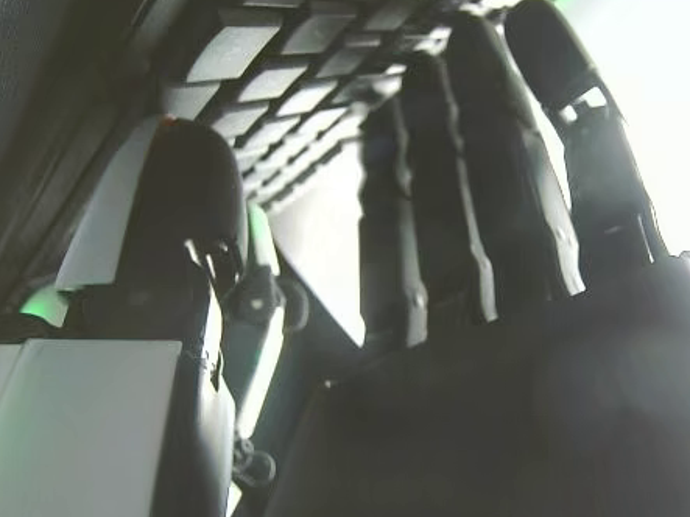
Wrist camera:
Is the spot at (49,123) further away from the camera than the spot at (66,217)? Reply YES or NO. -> NO
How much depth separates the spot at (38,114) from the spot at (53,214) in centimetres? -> 3.1cm, approximately.
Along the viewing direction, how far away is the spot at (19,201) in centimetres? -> The depth is 15.6cm.
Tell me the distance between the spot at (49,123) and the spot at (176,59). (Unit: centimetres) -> That's roughly 4.0cm.
